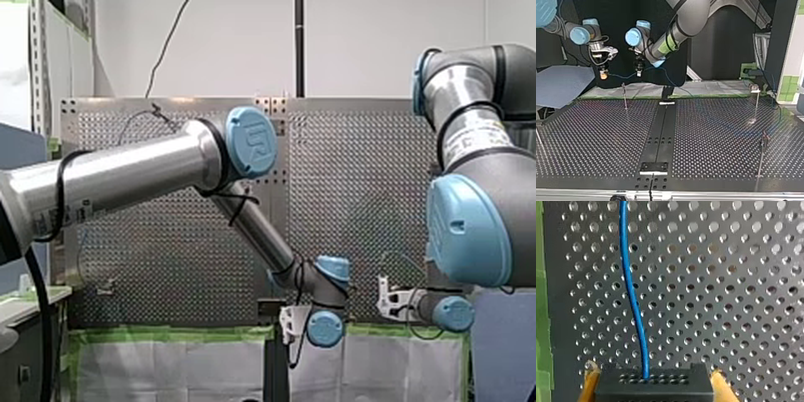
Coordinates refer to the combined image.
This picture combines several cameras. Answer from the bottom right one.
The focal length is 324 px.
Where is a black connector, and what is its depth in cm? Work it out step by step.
Position in the image: (654, 401)
Edges: (594, 392), (711, 389)
Apparent size = √((711 − 594)² + (392 − 389)²) = 117 px
Physical size ≈ 4.0 cm
Depth = focal length × physical size / apparent size = 324 × 4.0 / 117 = 11.1 cm
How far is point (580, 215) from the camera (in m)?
0.330
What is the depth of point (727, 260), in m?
0.323
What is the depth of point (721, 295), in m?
0.337
